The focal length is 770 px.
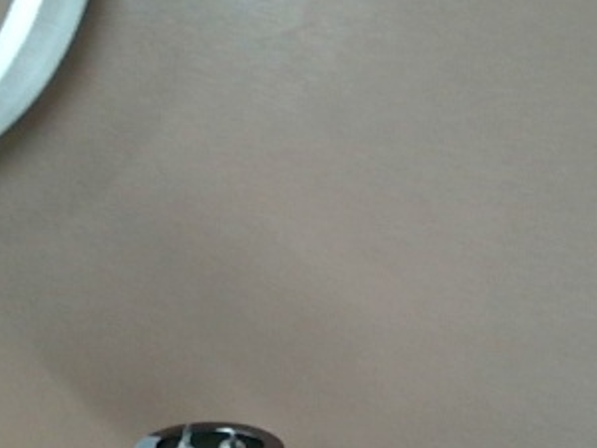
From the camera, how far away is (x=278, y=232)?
220 millimetres

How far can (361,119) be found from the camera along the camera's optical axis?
0.215 metres

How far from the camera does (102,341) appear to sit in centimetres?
22.9

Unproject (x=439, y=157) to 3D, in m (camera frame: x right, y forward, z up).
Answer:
(0.037, 0.212, 0.017)

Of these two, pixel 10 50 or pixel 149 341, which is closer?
pixel 10 50

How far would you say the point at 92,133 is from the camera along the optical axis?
229 mm

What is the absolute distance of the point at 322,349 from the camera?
0.218 m

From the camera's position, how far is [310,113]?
0.714 feet

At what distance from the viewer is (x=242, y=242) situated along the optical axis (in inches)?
8.72

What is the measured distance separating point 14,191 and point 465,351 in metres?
0.142

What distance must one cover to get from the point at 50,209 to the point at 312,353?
91mm

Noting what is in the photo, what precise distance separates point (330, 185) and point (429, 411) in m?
0.069

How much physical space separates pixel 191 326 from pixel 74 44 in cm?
9.0

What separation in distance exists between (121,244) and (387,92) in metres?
0.088

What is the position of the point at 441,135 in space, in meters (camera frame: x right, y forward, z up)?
(0.038, 0.212, 0.023)

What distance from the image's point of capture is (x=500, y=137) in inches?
8.24

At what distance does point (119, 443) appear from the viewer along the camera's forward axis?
0.752ft

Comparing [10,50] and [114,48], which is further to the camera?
[114,48]

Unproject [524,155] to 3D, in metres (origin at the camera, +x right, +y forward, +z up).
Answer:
(0.059, 0.208, 0.017)

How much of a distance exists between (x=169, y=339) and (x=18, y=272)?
2.08 inches
